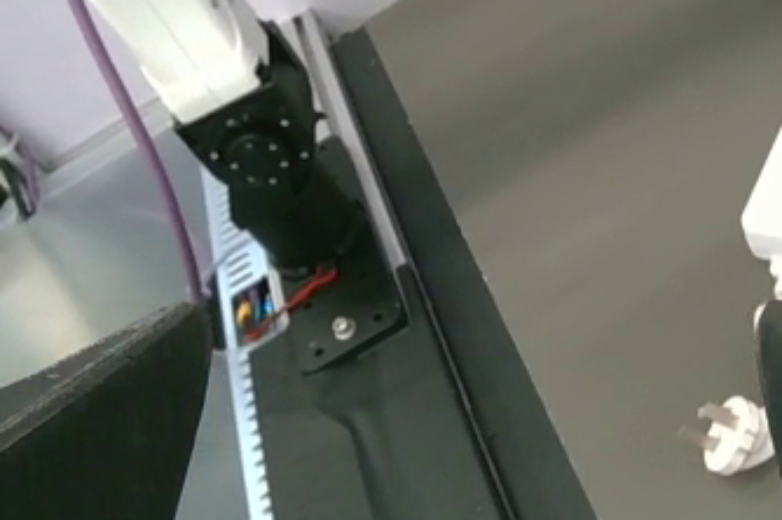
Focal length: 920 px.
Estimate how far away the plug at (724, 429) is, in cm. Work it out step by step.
True size ~ 2.9 cm
Edge pixels: (718, 405), (736, 473)
Size in the image = sqrt((736 - 718)**2 + (473 - 405)**2) = 70 px
Depth = focal length * true size / size in the image = 920 * 2.9 / 70 = 38.1 cm
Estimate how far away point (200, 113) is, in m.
0.49
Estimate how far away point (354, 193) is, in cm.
61.6
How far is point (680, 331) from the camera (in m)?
0.46
